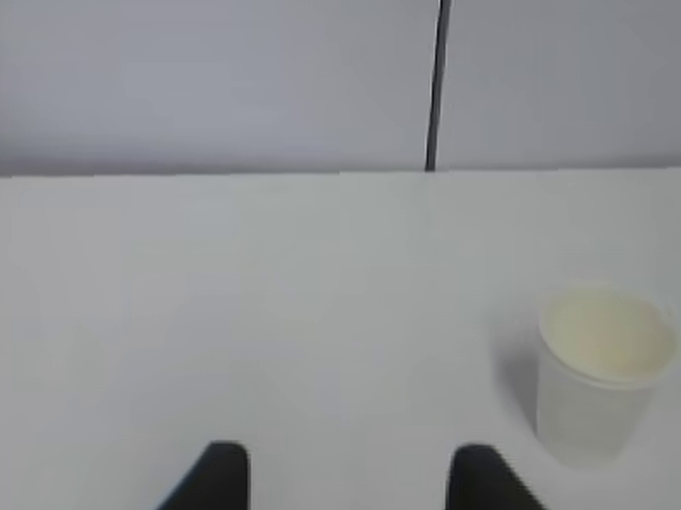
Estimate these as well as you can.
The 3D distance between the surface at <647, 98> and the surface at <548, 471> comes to 330 millimetres.
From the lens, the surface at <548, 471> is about 437 millimetres away.
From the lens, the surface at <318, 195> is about 621 millimetres away.
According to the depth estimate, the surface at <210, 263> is 560 millimetres from the camera.
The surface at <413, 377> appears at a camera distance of 484 millimetres.
